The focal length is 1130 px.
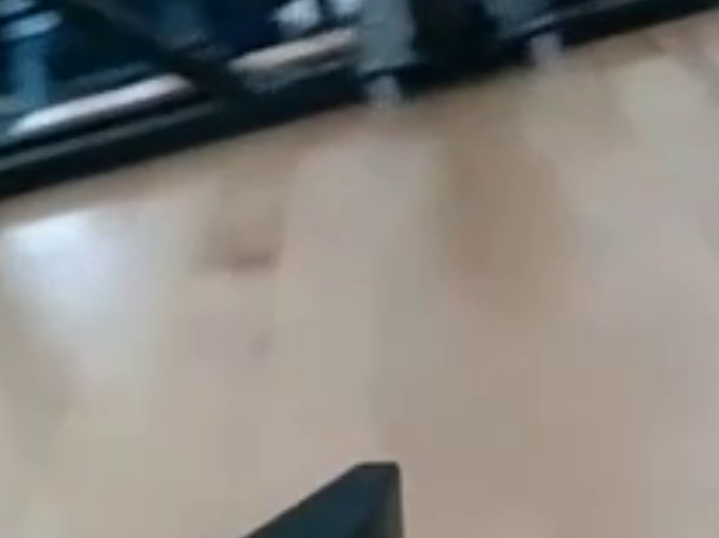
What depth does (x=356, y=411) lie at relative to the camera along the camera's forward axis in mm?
431

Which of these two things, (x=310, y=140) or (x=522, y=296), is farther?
(x=310, y=140)

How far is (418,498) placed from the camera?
37.3cm

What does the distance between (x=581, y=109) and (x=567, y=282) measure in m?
0.193

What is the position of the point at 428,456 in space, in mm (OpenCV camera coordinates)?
(25, 65, 391)

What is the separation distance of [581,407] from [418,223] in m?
0.191

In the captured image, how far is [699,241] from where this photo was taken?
1.526 ft

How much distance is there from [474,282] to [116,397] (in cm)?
15.8

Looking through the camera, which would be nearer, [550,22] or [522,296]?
[522,296]

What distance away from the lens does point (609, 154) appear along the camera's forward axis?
56.6 cm

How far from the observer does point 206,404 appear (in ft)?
1.536

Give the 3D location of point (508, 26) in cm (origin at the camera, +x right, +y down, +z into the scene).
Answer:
(9.8, -15.6, 73.1)

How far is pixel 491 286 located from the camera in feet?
1.592

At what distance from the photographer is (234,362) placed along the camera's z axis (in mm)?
493

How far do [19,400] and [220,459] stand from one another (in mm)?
131

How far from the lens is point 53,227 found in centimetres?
70.1

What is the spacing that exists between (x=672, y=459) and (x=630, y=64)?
376mm

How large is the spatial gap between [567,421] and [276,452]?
0.109m

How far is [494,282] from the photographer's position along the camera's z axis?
1.599ft

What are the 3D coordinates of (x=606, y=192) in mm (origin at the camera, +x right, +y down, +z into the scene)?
(118, -36, 530)
